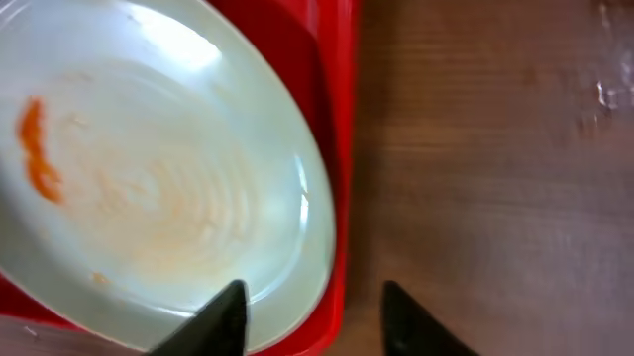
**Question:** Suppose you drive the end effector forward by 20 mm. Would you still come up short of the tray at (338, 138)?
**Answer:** Yep

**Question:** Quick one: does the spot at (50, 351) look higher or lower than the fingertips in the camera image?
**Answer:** In the camera image, the spot at (50, 351) appears lower than the fingertips.

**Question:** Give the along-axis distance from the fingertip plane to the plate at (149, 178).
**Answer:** Approx. 0.058 m.

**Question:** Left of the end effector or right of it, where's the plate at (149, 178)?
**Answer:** I'd say left.

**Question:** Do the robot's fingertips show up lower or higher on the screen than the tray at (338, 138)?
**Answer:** The robot's fingertips are lower in the image.

